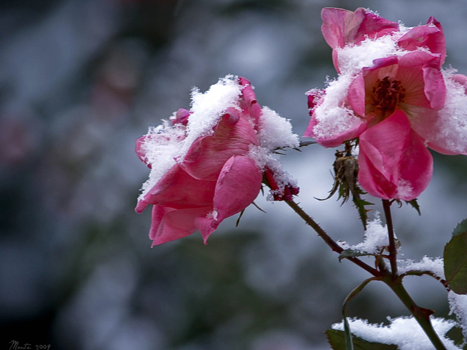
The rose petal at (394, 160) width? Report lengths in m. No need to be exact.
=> 0.03 m.
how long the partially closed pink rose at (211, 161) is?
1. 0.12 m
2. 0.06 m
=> 2. 0.06 m
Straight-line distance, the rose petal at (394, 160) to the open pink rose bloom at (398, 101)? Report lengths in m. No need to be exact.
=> 0.03 m.
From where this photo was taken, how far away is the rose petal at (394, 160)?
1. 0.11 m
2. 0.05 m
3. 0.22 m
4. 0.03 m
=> 3. 0.22 m
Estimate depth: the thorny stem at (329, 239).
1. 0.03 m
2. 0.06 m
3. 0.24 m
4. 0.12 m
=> 3. 0.24 m
